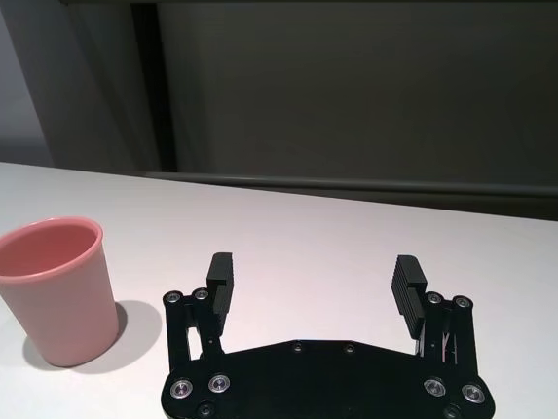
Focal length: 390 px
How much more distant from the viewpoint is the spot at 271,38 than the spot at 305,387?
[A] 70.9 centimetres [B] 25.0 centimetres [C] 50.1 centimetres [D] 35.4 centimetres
[A] 70.9 centimetres
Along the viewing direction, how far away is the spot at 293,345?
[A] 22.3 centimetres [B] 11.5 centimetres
[B] 11.5 centimetres
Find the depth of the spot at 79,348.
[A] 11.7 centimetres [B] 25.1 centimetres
[B] 25.1 centimetres
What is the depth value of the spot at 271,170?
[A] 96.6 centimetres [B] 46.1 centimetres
[A] 96.6 centimetres
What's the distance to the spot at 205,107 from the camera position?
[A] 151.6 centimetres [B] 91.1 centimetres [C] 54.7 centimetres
[B] 91.1 centimetres
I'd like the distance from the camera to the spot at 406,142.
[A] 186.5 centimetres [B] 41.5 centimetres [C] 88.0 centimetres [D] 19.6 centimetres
[C] 88.0 centimetres
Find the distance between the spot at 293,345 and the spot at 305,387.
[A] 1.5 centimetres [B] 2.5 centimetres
[A] 1.5 centimetres
